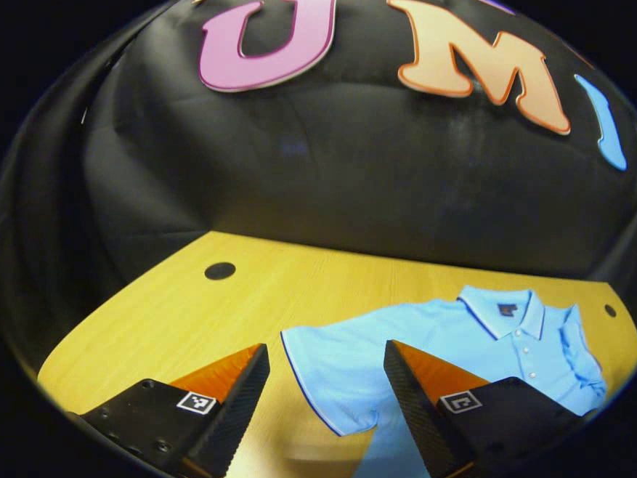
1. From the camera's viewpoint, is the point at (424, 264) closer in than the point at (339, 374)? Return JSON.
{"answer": false}
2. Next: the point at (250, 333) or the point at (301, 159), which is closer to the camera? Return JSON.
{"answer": "point at (250, 333)"}
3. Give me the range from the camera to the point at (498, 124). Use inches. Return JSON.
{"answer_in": 9.1}
